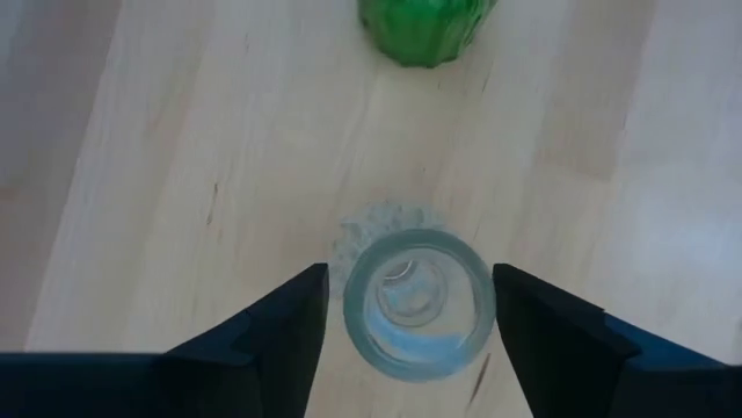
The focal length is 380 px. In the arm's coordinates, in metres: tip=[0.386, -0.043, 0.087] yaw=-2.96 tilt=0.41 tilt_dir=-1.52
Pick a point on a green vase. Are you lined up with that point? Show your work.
Green vase: pixel (421, 29)
Going straight down, the gripper lands at: (384, 257)
Gap right in the picture ~ 0.014 m
Gap up in the picture ~ 0.106 m
Picture right, in the arm's axes = (cos(yaw), sin(yaw)) = (cos(-2.96), sin(-2.96)) = (-0.984, -0.181)
Picture up, in the arm's axes = (-sin(yaw), cos(yaw)) = (0.181, -0.984)
Move = gap right * picture right + gap up * picture up = 0.014 * (-0.984, -0.181) + 0.106 * (0.181, -0.984) = (0.005, -0.107) m
New position = tip + move = (0.386, -0.043) + (0.005, -0.107) = (0.391, -0.150) m
Distance to move = sqrt(0.005**2 + (-0.107)**2) = 0.107 m
Lined up (within 0.02 m)? 0.107 >= 0.02, so no
